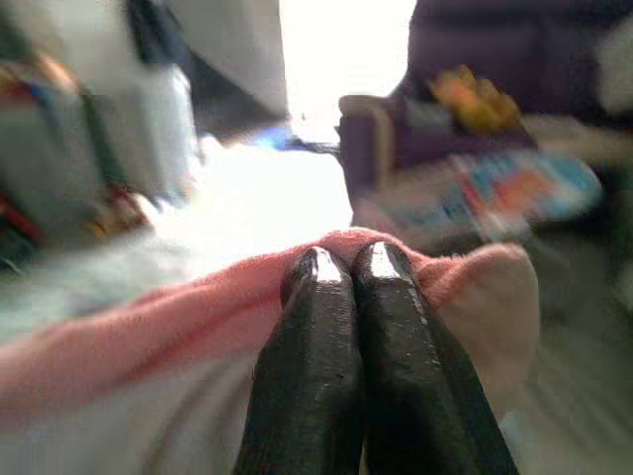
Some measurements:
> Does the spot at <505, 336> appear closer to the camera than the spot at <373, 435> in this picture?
no
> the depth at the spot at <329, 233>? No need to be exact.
4 inches
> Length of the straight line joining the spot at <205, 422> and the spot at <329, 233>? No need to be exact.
2 inches
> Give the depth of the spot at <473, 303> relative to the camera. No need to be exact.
4 inches
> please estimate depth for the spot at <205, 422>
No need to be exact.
4 inches
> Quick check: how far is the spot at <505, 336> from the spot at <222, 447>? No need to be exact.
3 inches
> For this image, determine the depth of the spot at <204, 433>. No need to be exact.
4 inches
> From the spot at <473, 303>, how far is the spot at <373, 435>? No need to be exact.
2 inches
